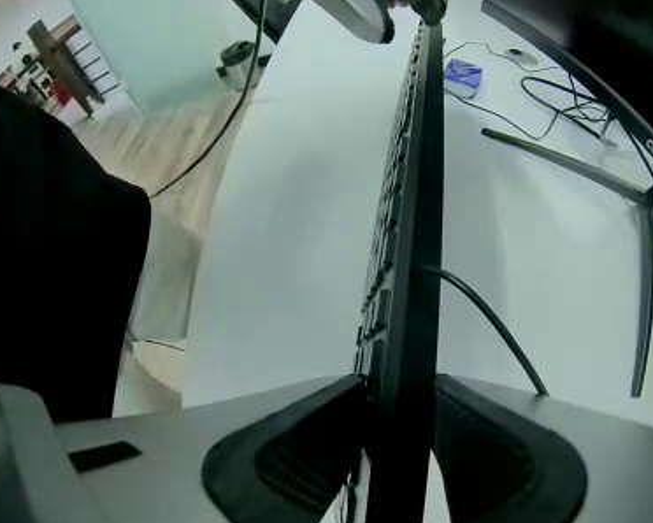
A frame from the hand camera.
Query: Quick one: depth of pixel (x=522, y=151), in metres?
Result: 0.242 metres
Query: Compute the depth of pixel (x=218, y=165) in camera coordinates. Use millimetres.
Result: 1516 millimetres
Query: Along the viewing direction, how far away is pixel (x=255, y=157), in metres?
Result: 0.322 metres
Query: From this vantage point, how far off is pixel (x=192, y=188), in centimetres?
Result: 148.5 centimetres
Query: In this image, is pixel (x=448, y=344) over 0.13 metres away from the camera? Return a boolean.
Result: true
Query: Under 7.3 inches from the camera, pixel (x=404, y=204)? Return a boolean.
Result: true
